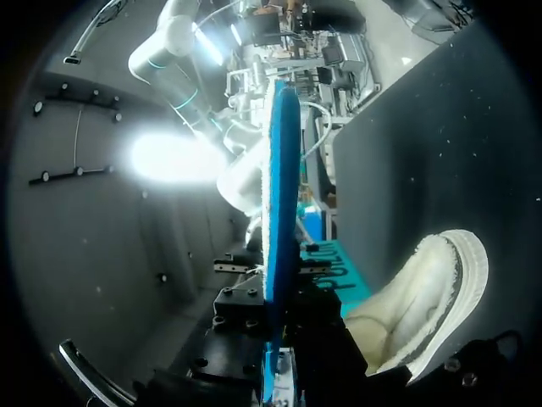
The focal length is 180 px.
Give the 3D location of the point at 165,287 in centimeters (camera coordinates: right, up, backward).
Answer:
(-192.9, -135.9, -248.0)

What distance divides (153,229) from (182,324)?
178.5cm

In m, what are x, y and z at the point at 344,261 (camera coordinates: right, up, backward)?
(0.204, -0.157, -0.494)

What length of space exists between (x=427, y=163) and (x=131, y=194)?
9.578 ft

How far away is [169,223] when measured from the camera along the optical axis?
2.795 m

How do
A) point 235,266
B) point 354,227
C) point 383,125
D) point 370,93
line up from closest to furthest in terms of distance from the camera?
point 235,266 < point 383,125 < point 354,227 < point 370,93

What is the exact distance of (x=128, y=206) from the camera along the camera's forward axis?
1911 mm

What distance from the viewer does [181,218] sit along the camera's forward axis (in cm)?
320.1

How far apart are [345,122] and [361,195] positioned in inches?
39.19

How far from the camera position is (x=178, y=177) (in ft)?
10.166

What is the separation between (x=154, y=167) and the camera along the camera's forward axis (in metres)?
1.993

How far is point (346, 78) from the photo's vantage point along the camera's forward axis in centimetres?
154.4

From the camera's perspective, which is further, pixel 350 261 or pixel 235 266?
pixel 350 261

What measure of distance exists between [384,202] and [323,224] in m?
1.088

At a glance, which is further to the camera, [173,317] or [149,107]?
[173,317]

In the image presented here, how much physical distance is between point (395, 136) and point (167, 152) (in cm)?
279.3

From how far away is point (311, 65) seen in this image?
4.877ft

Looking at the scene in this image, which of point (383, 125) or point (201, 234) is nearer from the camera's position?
point (383, 125)

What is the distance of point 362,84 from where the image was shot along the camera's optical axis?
135.8 centimetres

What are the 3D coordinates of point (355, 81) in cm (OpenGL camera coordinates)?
(89.0, 143.0, -149.5)

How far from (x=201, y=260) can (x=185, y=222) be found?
1.034 meters

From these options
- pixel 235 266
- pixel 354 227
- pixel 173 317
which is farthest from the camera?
pixel 173 317

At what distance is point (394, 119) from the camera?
7.58 inches
